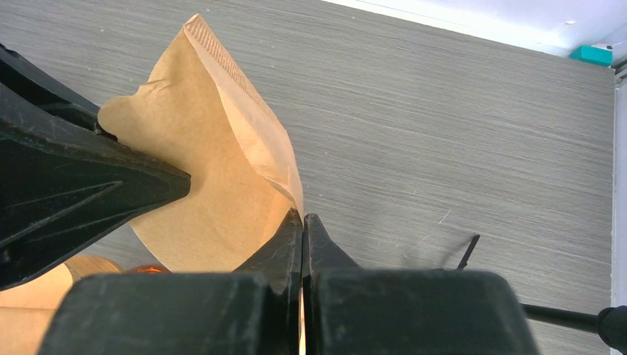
Is the point at (555, 143) out past 10 inches from the camera?
a: No
b: Yes

b

Work out how far the point at (270, 79) is from the point at (485, 181).
a: 14 inches
b: 24 inches

a

Say which is more distant from the camera: the point at (246, 244) or the point at (132, 214).
a: the point at (132, 214)
b: the point at (246, 244)

b

Depth to the point at (485, 181), please.
a: 34 inches
b: 18 inches
c: 10 inches

b

camera to the point at (83, 108) distance pls
a: 7 inches
b: 5 inches

b

Which is at a greater distance from the camera, the point at (143, 207) or the point at (270, 79)?
a: the point at (143, 207)
b: the point at (270, 79)

b

Please give distance of the point at (246, 244) from the point at (143, 207).
a: 2 inches
b: 4 inches

a

